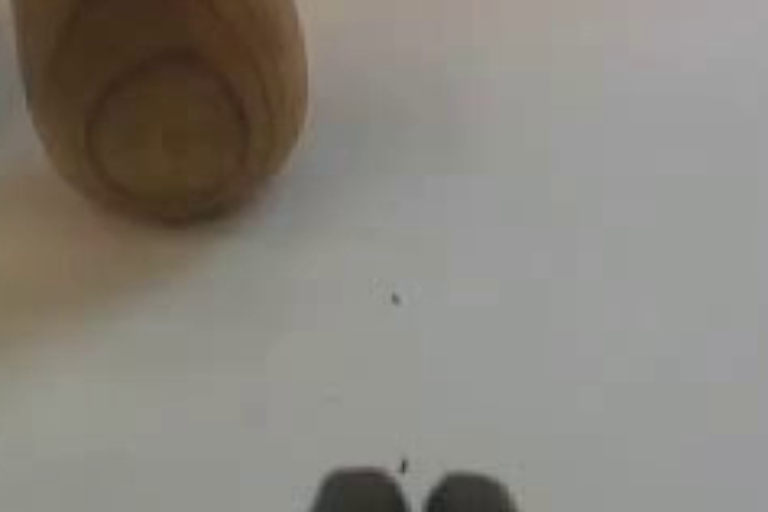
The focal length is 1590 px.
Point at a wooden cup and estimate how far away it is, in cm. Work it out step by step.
Position in the image: (160, 53)
Endpoints: (19, 69), (302, 29)
Size in the image = √((302 - 19)² + (69 - 29)²) = 286 px
Real size ≈ 7.9 cm
Depth = focal length · real size / size in the image = 1590 · 7.9 / 286 = 43.9 cm
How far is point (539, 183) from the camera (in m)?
0.467
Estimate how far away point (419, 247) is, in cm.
44.7
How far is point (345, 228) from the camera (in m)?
0.459
